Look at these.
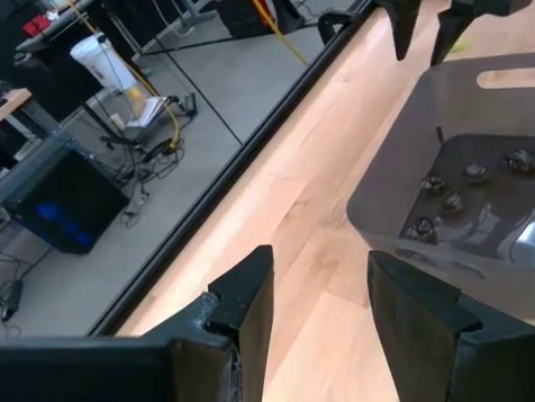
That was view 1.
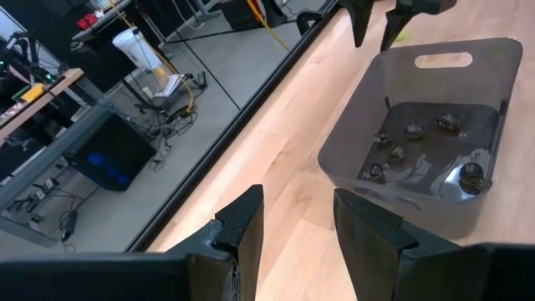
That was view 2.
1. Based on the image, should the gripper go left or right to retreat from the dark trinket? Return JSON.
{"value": "left"}
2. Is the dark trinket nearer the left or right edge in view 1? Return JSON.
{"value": "right"}
